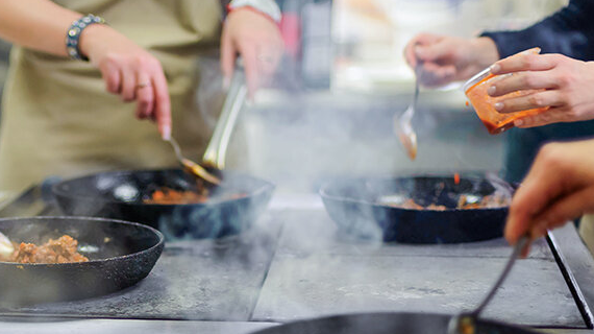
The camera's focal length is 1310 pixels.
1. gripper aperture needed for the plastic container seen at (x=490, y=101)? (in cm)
about 6.4 cm
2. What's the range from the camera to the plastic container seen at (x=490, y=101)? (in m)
about 1.350 m
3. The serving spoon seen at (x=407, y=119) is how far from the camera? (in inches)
about 64.2 in
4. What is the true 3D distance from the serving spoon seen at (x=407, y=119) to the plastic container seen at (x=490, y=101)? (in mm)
about 285 mm
